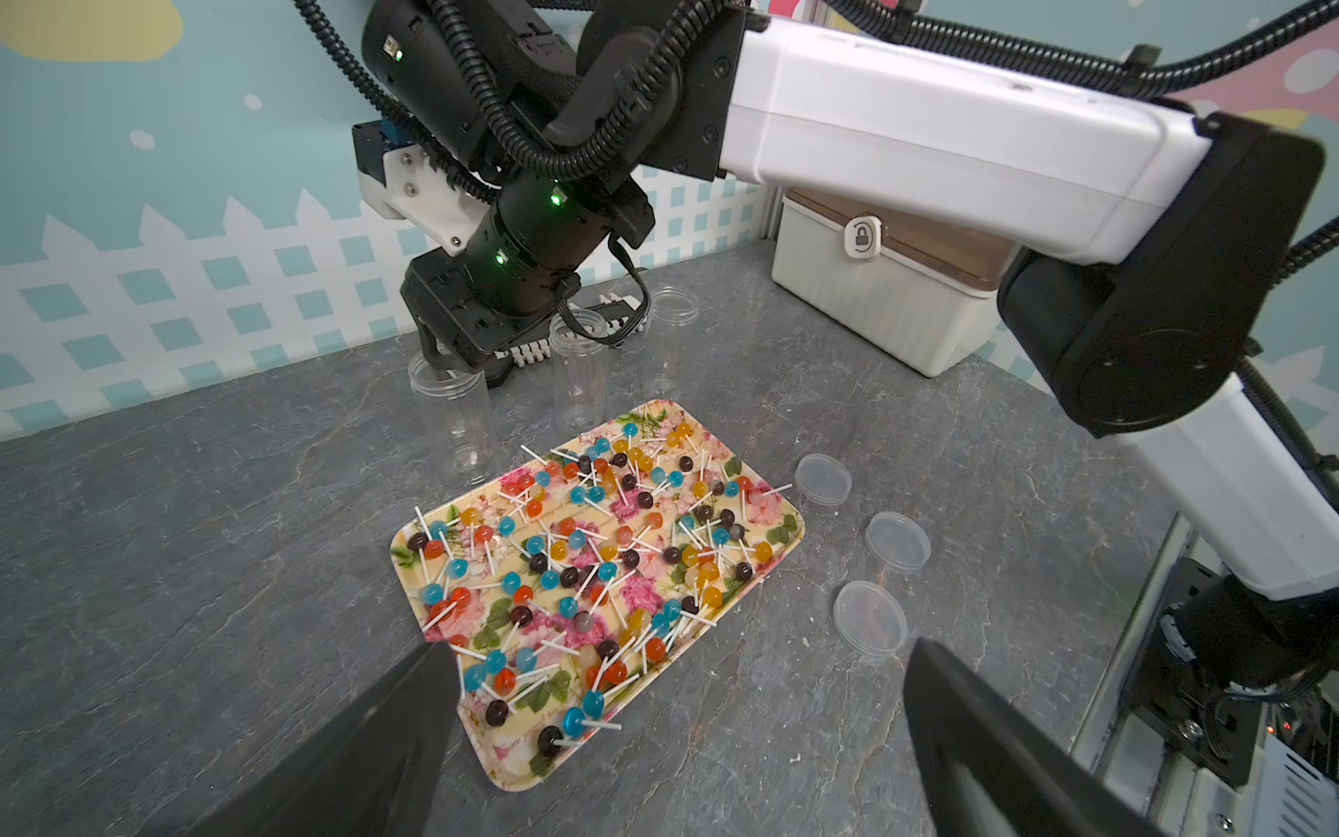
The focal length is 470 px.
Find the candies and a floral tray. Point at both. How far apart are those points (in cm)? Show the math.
Candies: at (578, 570), depth ≈ 37.0 cm
Floral tray: at (507, 779), depth ≈ 27.2 cm
Offset across the image ≈ 8.4 cm
Depth offset = 37.0 − 27.2 = 9.8 cm
Total distance = √(offset across the image² + depth offset²) = √(8.4² + 9.8²) = 12.9 cm
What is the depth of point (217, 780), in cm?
26.5
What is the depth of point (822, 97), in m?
0.184
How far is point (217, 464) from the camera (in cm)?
41.8
